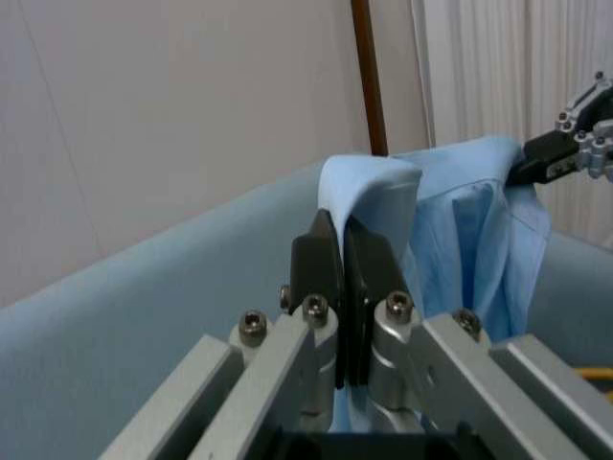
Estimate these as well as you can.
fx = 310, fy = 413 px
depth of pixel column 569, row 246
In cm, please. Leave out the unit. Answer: 47.8
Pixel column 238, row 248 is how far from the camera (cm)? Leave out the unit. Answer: 35.5
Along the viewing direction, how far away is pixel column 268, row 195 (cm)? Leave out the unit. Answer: 33.9
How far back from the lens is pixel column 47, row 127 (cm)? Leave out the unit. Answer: 51.7
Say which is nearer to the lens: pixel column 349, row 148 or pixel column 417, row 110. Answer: pixel column 349, row 148
